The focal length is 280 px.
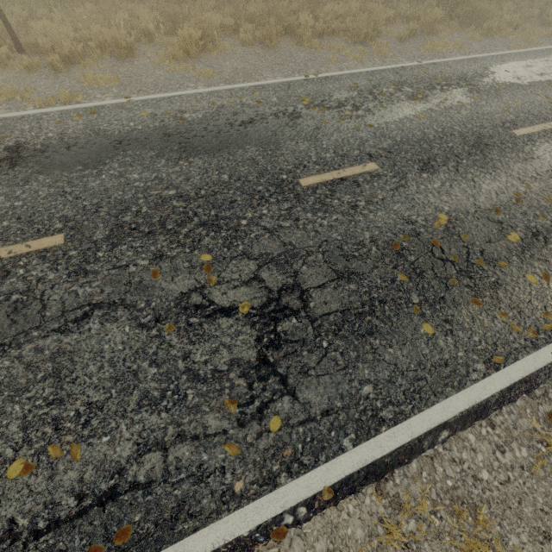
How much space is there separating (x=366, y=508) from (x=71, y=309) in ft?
12.1

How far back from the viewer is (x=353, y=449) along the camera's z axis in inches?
107

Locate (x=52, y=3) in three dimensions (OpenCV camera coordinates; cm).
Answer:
(-683, -830, 842)

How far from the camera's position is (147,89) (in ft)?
20.7

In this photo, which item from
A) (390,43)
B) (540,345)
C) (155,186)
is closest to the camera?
(540,345)

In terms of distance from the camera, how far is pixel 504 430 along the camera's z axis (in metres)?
3.00

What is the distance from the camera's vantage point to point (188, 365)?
2953 mm

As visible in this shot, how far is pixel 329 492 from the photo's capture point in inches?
99.7

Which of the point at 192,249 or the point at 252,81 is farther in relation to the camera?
the point at 252,81

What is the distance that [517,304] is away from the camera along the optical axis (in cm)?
367

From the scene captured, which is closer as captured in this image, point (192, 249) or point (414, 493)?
point (414, 493)

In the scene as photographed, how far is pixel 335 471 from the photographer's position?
2.61 metres

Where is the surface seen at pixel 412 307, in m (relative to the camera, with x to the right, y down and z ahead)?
(1.74, 0.40, 3.51)

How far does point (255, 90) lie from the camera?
6.23 metres

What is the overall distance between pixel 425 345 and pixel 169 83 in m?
7.62

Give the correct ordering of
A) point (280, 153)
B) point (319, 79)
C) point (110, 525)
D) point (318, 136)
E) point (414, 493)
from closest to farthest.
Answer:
point (110, 525)
point (414, 493)
point (280, 153)
point (318, 136)
point (319, 79)

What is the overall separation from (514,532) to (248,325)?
3.20m

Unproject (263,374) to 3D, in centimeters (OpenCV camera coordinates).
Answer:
(-13, 106, 297)

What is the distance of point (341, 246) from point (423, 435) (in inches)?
94.4

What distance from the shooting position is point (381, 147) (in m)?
5.22

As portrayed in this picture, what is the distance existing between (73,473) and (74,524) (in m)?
0.37

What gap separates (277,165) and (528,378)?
452 cm

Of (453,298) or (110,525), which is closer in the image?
(110,525)
